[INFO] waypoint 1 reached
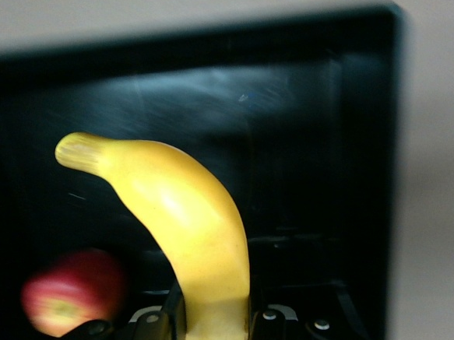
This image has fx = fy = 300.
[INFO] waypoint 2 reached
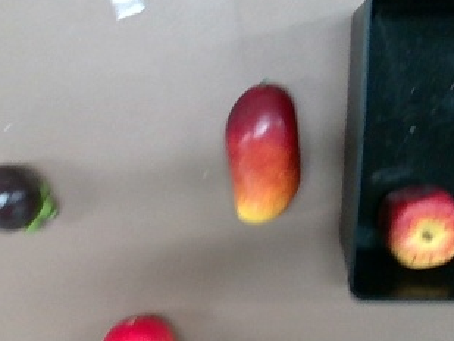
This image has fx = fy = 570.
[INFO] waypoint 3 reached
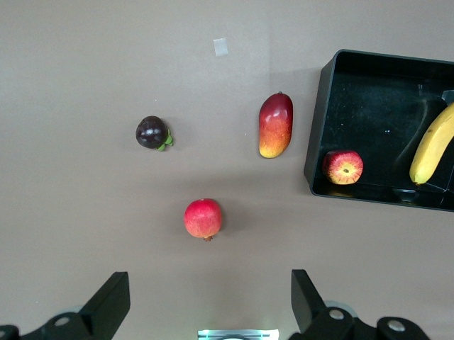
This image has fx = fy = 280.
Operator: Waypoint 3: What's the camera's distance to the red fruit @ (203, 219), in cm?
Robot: About 53 cm from the camera.
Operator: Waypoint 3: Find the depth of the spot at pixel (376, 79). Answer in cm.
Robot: Somewhere near 52 cm.
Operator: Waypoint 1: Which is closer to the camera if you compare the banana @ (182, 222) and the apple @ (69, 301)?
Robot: The banana, by the look of it.
